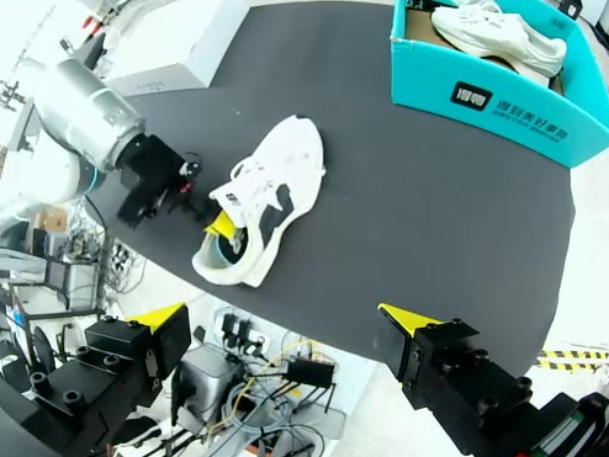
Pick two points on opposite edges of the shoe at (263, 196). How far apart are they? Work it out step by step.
Real span ≈ 28.0 cm
Edges: (207, 280), (312, 123)
Span in pixels = √((312 - 207)² + (280 - 123)²) = 189 px
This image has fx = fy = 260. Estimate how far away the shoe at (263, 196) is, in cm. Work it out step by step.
Distance = focal length · real span / span in pixels = 260 · 28.0 / 189 = 38.5 cm
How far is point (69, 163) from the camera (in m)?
0.277
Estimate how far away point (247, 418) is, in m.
0.860
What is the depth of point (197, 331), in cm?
129.0
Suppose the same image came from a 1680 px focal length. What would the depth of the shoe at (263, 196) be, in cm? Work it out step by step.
Distance = focal length · real span / span in pixels = 1680 · 28.0 / 189 = 248.9 cm
